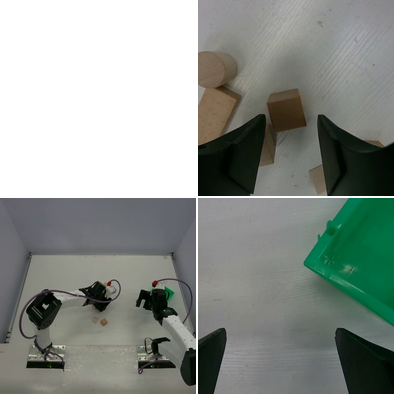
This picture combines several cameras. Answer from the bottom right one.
The approach depth from the fingertips to the bright green plastic bin located at (382, 252) is about 10.2 centimeters.
To grasp the bright green plastic bin located at (382, 252), the jaws have to slide right.
